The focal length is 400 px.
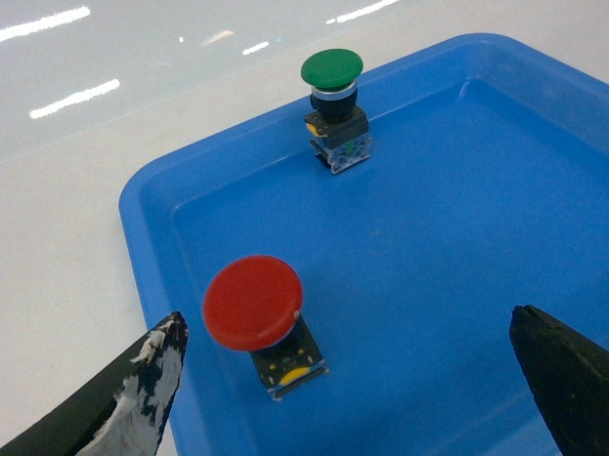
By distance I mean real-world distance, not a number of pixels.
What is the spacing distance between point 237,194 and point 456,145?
0.545 ft

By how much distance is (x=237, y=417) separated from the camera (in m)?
0.187

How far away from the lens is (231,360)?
0.687ft

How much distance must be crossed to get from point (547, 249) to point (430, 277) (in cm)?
7.1

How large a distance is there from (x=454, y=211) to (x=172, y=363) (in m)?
0.209

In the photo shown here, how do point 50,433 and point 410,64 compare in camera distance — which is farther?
point 410,64

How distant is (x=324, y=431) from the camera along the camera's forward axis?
181mm

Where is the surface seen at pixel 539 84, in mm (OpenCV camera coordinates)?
(177, -109, 291)

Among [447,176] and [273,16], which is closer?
[447,176]

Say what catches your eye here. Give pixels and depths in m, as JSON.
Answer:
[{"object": "shallow blue tray", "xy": [464, 235], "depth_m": 0.238}, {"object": "red button", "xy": [252, 302], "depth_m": 0.145}, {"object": "green-capped button", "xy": [332, 70], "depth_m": 0.235}]

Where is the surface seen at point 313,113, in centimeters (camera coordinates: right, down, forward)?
(0.6, -7.7, 26.7)

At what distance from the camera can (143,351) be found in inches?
3.20

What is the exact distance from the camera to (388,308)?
21.6cm

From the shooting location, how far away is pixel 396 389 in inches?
7.41

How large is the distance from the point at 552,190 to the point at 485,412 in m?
0.153

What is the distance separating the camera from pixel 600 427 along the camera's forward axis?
0.070 m

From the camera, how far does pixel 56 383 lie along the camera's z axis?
22.1 cm

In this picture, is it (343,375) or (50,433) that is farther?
(343,375)
